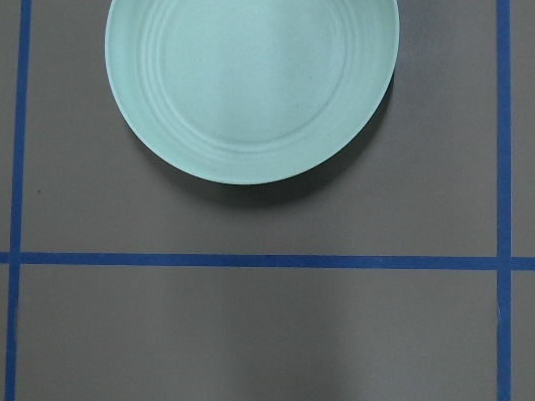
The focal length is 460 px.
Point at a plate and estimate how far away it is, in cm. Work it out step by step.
Pixel: (244, 90)
Edges: (112, 90), (385, 90)
Apparent size = 385 - 112 = 273 px
True size: about 21.2 cm
Distance = focal length * true size / apparent size = 460 * 21.2 / 273 = 35.7 cm
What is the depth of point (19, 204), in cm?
40.6
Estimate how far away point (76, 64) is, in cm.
40.4
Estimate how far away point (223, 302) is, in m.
0.38
